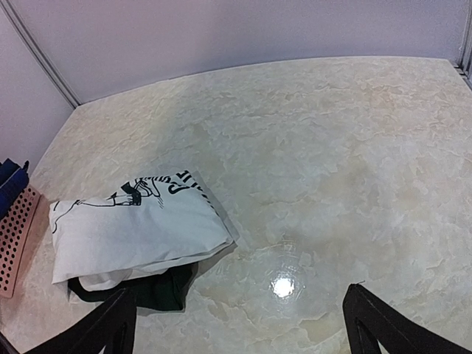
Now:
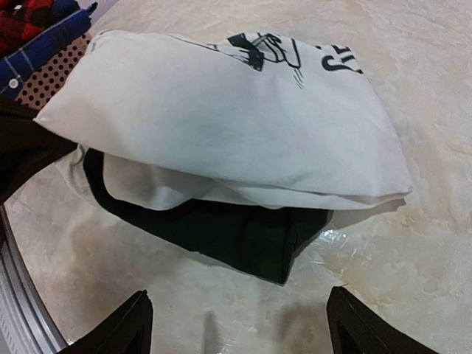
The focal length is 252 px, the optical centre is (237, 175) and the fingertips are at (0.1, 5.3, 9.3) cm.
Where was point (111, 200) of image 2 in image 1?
[87, 293]
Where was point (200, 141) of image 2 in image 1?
[118, 255]
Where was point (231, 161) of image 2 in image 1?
[134, 258]
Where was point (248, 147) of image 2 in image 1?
[139, 249]
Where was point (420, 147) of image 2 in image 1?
[241, 213]
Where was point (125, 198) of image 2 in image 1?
[93, 289]
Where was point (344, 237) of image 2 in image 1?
[207, 277]
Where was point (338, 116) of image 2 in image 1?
[182, 217]
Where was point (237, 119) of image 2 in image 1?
[132, 239]
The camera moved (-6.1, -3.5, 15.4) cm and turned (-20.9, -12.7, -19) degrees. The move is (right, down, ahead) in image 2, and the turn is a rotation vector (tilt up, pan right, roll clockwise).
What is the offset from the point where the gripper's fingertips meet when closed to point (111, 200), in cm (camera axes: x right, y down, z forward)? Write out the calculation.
Same point in image 1: (87, 293)
Lens distortion: too large to triangulate
Estimated depth ≈ 14.1 cm
Right of the camera ≈ -7.7 cm
Down from the camera ≈ 1.5 cm
Offset = (right, down, depth) - fingertips = (-7.7, 1.5, 14.1) - (0.1, 5.3, 9.3) = (-7.8, -3.8, 4.8) cm
Is that point where the fingertips would close? no
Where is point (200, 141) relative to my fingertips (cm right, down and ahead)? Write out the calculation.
Same point in image 1: (118, 255)
Lens distortion: too large to triangulate
Estimated depth ≈ 11.9 cm
Right of the camera = (x - centre x) × depth / focal length = (200 - 237) × 11.9 / 252 = -1.7 cm
Down from the camera = (y - centre y) × depth / focal length = (141 - 175) × 11.9 / 252 = -1.6 cm
Offset = (right, down, depth) - fingertips = (-1.7, -1.6, 11.9) - (0.1, 5.3, 9.3) = (-1.8, -6.9, 2.6) cm
Is that point where the fingertips would close? no
